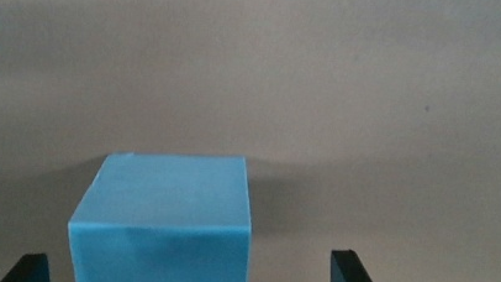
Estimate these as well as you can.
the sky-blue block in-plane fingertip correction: 9 millimetres left / 16 millimetres up
